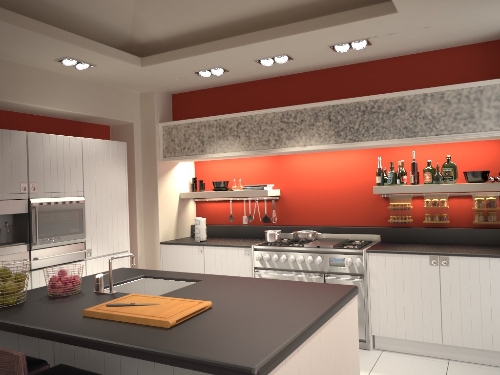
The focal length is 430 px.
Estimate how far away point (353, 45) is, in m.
4.058
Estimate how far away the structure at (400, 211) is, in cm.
491.5
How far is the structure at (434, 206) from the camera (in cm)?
473.6
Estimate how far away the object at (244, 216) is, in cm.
597.8
